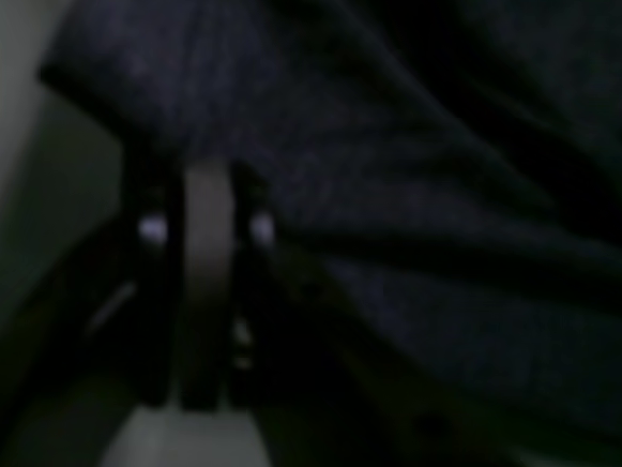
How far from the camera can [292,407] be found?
0.087 m

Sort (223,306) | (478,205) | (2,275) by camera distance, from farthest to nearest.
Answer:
(478,205)
(2,275)
(223,306)

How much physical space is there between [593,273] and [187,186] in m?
0.139

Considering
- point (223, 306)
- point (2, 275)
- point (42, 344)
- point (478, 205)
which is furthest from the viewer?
point (478, 205)

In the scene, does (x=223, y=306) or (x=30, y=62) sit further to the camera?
(x=30, y=62)

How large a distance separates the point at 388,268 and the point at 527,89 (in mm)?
66

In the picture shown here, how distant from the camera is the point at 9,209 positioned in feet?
0.462

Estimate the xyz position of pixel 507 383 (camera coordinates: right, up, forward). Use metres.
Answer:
(0.056, -0.044, 0.187)

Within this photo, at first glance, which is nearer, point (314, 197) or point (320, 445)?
point (320, 445)

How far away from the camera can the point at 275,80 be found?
16.2cm

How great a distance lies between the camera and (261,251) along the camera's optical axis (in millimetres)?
95

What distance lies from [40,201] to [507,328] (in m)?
0.140

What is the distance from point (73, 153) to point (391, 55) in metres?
0.092

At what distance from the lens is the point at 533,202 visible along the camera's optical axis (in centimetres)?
18.7

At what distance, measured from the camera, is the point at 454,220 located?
17.8cm

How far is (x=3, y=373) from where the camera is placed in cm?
6.2

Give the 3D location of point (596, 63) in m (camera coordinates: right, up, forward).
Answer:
(0.087, 0.053, 0.204)

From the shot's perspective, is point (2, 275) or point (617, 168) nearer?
point (2, 275)

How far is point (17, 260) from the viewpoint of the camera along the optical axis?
0.141 meters

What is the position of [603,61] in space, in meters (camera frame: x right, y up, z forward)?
(0.089, 0.054, 0.206)

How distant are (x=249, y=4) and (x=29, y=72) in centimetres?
6.3

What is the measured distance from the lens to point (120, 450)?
14.6 centimetres
